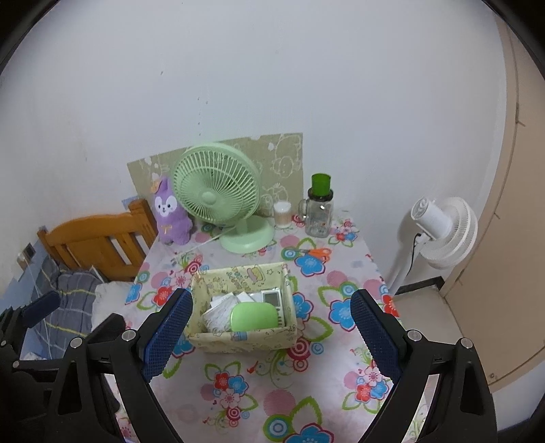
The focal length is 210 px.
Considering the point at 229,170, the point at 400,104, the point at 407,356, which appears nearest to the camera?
the point at 407,356

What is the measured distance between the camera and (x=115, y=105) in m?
0.44

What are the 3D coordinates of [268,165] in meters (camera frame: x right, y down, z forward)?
(-0.008, -0.209, 0.628)

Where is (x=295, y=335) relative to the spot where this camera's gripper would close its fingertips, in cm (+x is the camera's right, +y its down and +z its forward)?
(4.1, 14.0, 20.2)

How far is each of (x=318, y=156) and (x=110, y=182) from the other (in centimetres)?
75.9

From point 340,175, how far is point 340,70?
1.144ft

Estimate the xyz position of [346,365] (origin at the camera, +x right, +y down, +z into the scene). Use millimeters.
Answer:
(145, 253, 326)

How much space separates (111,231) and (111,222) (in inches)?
1.99

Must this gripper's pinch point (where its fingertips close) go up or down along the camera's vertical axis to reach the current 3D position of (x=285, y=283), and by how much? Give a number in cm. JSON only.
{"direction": "down", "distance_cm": 5.9}

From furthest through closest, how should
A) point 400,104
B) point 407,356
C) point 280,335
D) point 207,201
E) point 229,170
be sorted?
1. point 400,104
2. point 207,201
3. point 229,170
4. point 280,335
5. point 407,356

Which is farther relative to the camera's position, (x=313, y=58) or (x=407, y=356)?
(x=313, y=58)

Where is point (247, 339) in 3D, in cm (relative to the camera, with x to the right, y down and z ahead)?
(-3.9, 17.7, 31.6)

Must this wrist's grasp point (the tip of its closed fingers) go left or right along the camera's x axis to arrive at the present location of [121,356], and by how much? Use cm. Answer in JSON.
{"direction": "left", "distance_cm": 5.8}

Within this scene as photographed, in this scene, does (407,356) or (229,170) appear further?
(229,170)

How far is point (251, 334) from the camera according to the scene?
1.021ft

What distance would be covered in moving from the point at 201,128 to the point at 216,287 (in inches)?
17.54

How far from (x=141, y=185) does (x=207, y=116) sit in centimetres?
34.3

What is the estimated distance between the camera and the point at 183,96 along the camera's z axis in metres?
0.47

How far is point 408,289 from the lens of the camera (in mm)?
1161

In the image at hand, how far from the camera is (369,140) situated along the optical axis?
1.891 feet

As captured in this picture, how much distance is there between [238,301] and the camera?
0.41 m

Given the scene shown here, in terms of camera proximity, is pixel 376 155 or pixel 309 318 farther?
pixel 376 155

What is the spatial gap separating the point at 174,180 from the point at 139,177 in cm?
29.3

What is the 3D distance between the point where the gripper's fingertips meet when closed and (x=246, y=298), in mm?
313

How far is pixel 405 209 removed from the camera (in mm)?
744

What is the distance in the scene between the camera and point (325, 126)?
0.55m

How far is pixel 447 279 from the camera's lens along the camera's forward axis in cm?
102.0
